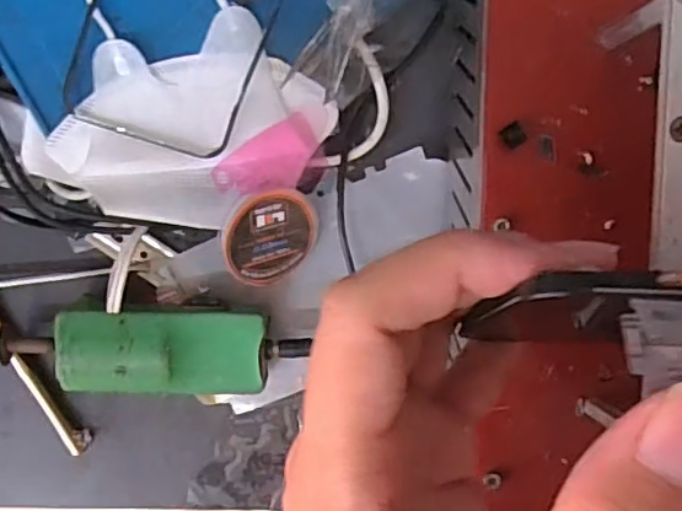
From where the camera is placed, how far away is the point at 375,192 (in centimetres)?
34.4

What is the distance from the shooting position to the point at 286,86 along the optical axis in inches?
12.69

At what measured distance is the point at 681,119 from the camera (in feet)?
0.726

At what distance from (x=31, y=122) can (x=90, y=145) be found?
0.027 m

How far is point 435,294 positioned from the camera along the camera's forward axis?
158 millimetres

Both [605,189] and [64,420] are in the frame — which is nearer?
[605,189]

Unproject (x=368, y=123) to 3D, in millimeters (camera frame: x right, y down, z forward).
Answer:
(13, -64, 345)

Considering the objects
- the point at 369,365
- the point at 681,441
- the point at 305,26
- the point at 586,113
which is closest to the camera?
the point at 681,441

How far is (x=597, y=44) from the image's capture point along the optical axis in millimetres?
274

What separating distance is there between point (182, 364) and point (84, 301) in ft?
0.180

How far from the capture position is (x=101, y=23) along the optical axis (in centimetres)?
28.8

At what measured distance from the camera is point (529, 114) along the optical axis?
0.902 feet

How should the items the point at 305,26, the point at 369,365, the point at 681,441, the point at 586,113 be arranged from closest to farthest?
the point at 681,441
the point at 369,365
the point at 586,113
the point at 305,26

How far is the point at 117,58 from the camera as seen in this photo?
292 mm

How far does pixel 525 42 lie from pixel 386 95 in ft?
0.276

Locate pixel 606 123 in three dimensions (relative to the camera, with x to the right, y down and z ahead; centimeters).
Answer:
(10.0, -5.0, 27.4)

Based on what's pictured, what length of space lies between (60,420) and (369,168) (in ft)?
0.656

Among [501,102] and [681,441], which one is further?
[501,102]

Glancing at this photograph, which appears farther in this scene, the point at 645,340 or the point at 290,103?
the point at 290,103

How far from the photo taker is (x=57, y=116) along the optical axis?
0.960 ft

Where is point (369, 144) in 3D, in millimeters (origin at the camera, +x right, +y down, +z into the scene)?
(13, -54, 344)

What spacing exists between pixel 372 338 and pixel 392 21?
0.227 m
